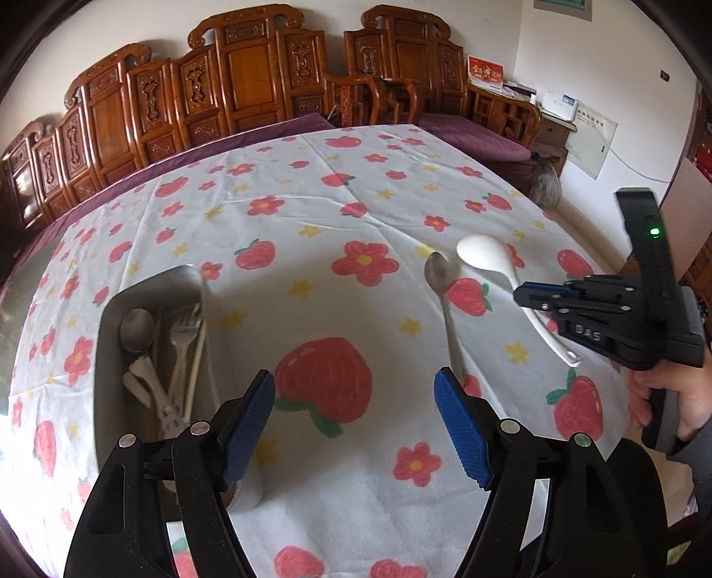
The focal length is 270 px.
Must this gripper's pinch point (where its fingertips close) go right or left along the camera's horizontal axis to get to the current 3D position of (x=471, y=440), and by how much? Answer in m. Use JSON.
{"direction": "right", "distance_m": 0.038}

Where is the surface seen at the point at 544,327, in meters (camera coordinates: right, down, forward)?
(0.190, 0.025, 0.228)

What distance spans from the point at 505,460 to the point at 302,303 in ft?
0.737

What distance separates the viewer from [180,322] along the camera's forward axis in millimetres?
237

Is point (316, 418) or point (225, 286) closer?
point (316, 418)

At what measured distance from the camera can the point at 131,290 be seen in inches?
7.90

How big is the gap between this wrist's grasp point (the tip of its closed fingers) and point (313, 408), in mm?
88

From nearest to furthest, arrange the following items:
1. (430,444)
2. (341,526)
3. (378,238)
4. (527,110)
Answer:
(341,526)
(430,444)
(378,238)
(527,110)

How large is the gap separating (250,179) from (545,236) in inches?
19.82

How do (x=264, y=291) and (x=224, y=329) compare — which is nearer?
(x=224, y=329)

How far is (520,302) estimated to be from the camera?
217mm

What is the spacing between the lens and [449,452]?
0.176 metres

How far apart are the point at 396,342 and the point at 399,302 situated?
0.044 metres

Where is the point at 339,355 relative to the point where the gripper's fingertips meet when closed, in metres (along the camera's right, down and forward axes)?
(-0.013, 0.010, 0.096)

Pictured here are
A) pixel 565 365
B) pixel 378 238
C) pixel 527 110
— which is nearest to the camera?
pixel 565 365

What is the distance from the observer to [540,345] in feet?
0.759

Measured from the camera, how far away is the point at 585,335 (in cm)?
12.6

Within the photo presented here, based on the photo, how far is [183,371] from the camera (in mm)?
204

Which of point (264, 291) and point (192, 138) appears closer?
point (264, 291)

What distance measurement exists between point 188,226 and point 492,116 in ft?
4.778

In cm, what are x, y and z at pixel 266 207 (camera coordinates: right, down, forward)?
(-12.8, -13.7, 36.3)

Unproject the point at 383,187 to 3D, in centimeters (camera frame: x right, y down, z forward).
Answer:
(4.4, -17.9, 39.8)

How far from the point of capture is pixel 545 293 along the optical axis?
7.51 inches

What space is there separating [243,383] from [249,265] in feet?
0.458

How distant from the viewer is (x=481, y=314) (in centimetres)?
25.4

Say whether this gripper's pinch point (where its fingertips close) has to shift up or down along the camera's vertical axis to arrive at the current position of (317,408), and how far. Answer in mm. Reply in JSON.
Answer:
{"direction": "down", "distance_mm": 47}

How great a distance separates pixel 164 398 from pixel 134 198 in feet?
1.712
